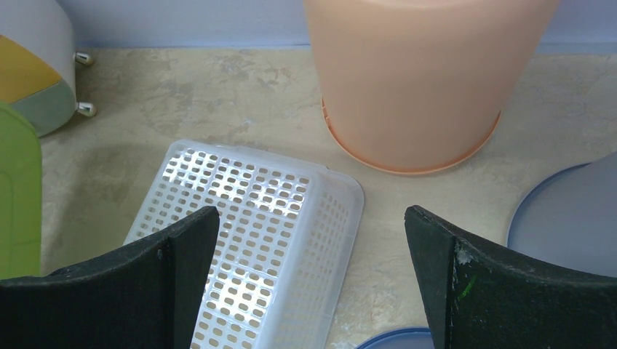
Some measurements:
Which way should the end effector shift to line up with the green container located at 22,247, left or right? Left.
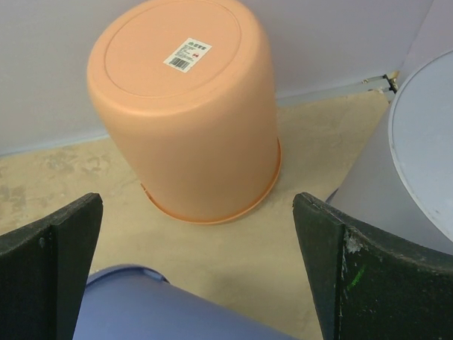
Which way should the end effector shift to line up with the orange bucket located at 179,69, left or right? Left.
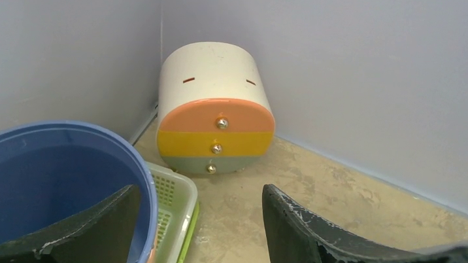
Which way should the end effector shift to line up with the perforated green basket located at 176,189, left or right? Left.
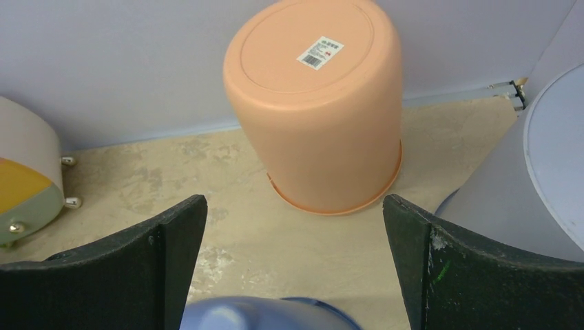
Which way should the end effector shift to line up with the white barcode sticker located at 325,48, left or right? Right.
